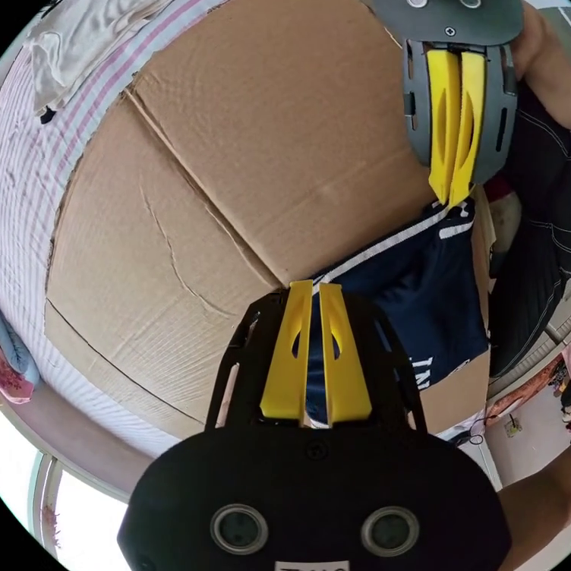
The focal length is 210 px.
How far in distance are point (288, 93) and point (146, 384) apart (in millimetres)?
716

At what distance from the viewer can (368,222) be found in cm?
24.2

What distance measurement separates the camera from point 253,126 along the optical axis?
195mm

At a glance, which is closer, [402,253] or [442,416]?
[402,253]

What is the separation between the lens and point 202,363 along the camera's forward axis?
1.367ft

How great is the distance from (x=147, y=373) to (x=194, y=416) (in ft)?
0.755

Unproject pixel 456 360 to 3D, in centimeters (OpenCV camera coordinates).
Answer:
(30.4, 13.7, 28.9)

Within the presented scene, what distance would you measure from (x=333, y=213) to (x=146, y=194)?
0.804ft

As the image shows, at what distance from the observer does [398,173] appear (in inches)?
8.17

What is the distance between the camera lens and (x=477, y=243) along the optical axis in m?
0.235

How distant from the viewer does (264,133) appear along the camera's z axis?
0.651 ft

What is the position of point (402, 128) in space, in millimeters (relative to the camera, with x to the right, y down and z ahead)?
(128, -180, 179)

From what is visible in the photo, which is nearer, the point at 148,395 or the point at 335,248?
the point at 335,248

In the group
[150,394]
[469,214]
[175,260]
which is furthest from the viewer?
[150,394]

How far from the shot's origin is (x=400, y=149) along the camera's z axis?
0.193m

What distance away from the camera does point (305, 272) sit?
285mm

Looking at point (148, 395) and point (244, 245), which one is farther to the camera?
point (148, 395)

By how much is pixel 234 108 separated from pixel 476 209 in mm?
339

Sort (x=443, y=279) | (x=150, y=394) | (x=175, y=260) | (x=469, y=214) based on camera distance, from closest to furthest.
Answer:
(x=469, y=214) < (x=443, y=279) < (x=175, y=260) < (x=150, y=394)

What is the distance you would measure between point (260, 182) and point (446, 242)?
0.221m

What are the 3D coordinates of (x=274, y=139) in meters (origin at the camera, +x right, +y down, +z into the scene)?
(-0.016, -0.159, 0.202)

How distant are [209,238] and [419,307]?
0.295 metres

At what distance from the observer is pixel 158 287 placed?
12.50 inches
